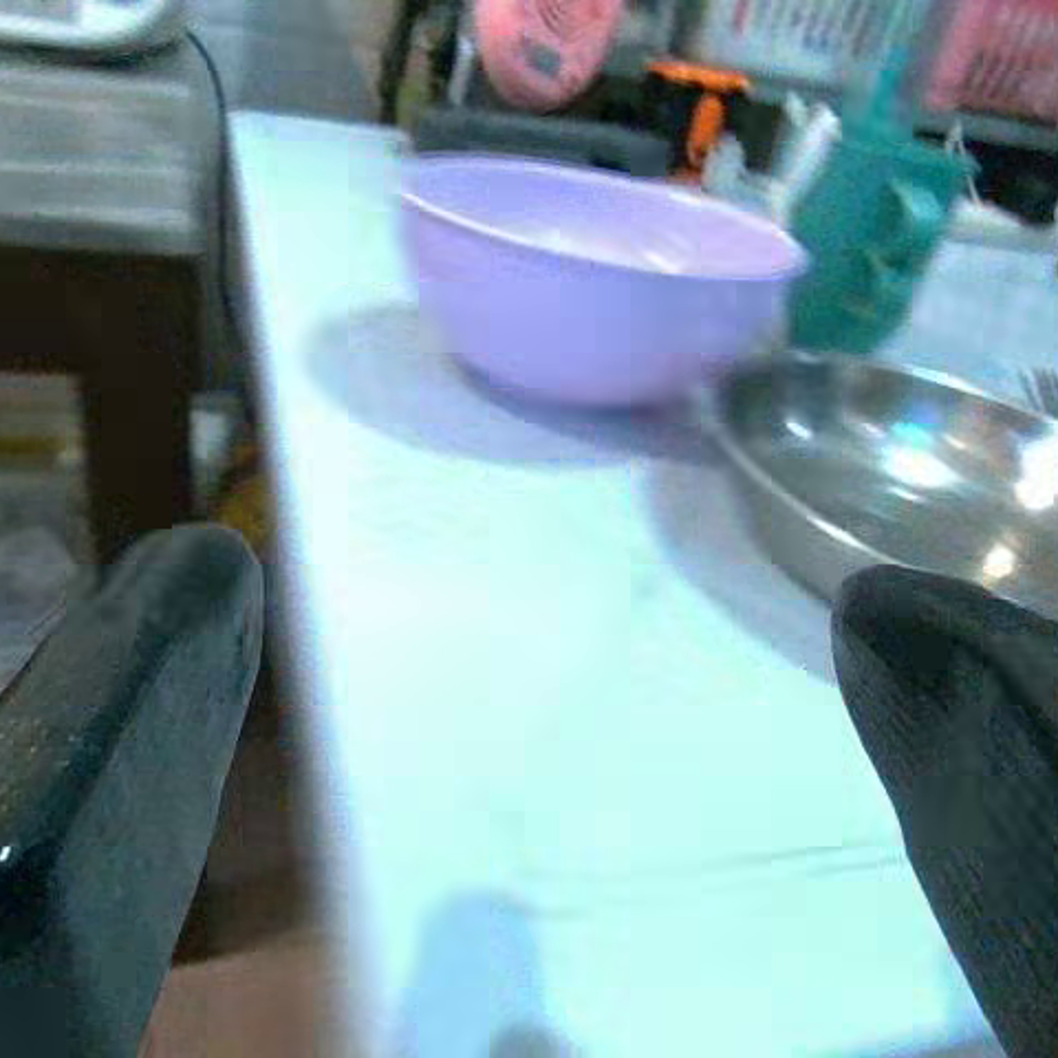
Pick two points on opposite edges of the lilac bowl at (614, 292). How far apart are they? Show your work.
Actual span ≈ 12.3 cm
Opposite edges: (411, 255), (781, 324)
Span in the image = √((781 - 411)² + (324 - 255)²) = 376 px
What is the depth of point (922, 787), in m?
0.083
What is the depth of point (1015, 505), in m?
0.298
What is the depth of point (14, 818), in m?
0.057
